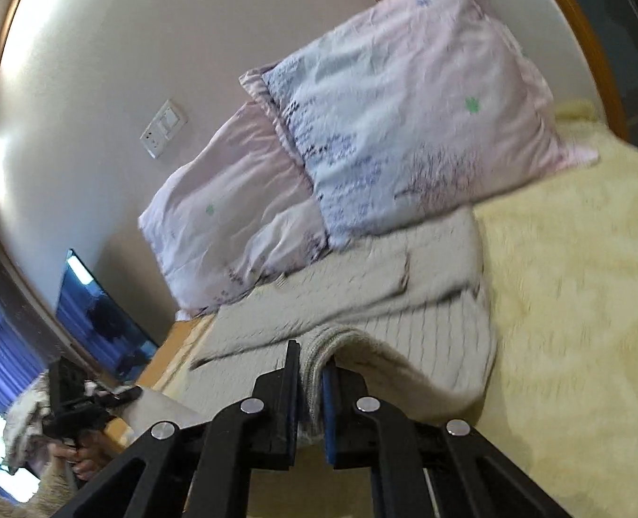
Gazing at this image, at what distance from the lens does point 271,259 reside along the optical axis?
1.864 feet

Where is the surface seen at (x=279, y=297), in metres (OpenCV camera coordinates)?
(-0.071, 0.070, 0.522)

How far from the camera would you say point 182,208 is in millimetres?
583

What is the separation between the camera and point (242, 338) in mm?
474

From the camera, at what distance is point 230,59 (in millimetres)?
498

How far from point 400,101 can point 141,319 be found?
1317 millimetres

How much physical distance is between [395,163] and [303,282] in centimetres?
25.5

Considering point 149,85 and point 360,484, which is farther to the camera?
point 149,85

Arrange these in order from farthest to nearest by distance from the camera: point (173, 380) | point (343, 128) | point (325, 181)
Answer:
point (173, 380), point (325, 181), point (343, 128)

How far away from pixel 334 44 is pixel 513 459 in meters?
0.550

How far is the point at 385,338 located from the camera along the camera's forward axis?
278 millimetres

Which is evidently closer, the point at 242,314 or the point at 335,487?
the point at 335,487

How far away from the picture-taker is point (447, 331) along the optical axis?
235mm

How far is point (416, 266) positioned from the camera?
1.123 feet

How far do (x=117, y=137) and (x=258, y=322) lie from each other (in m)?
0.727

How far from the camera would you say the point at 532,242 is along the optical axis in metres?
0.252

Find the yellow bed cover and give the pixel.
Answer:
[593,323]

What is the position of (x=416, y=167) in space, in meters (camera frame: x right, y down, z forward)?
(0.134, -0.127, 0.373)
